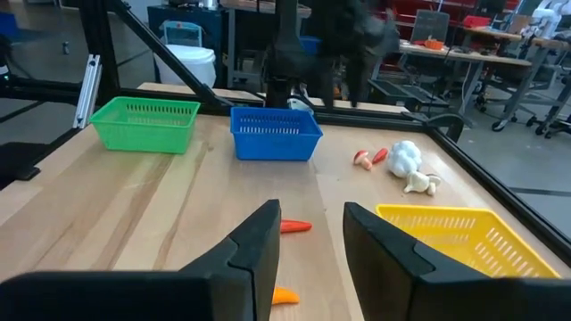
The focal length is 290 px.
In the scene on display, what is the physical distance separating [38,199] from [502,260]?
553mm

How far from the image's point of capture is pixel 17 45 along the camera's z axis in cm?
338.3

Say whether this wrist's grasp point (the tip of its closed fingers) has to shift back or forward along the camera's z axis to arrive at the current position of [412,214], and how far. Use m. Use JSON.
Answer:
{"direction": "forward", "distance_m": 0.229}

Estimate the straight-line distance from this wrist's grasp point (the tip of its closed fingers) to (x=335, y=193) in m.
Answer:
0.337

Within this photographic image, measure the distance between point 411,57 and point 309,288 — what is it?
365.9 cm

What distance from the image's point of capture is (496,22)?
3.299 metres

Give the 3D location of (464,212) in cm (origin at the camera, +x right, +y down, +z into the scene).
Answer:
(21.2, 6.0, 34.2)

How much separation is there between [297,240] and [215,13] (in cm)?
241.3

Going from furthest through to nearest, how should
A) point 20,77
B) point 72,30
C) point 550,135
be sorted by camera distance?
point 72,30, point 550,135, point 20,77

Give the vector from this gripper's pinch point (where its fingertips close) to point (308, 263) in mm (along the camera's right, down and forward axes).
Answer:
(14, 93, 210)

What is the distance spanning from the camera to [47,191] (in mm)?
371

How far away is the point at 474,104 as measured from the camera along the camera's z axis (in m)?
3.712

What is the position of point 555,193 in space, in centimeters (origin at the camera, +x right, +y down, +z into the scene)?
(199.8, 23.2, 213.0)

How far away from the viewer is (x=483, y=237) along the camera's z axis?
0.345 metres

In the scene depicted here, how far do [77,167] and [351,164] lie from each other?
43.6cm

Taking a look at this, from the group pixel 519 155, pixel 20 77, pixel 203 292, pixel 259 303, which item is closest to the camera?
pixel 203 292

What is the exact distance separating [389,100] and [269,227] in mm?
2184

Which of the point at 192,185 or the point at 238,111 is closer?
the point at 192,185

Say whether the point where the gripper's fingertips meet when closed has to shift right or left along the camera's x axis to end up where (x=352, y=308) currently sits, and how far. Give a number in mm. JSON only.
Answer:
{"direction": "right", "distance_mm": 54}

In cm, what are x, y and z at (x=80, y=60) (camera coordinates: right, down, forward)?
(-238.6, -119.0, 332.8)

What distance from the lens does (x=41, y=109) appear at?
2.414 metres

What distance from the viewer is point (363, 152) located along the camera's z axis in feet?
1.696

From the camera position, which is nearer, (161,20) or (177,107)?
(177,107)

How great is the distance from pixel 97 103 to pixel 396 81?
10.560 ft

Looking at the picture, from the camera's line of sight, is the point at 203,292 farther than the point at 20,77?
No

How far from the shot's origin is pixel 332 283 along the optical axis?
0.982 feet

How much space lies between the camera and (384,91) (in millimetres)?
2197
